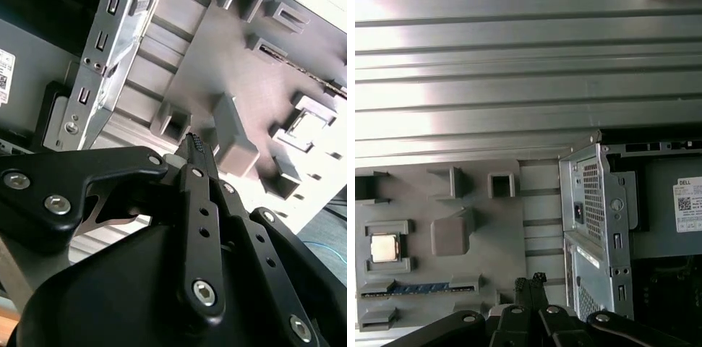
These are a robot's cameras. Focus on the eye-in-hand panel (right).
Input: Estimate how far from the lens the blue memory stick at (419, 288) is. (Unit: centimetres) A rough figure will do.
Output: 34 cm
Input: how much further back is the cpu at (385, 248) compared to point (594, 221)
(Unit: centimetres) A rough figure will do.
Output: 5 cm
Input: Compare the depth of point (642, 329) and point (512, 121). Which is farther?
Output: Point (512, 121)
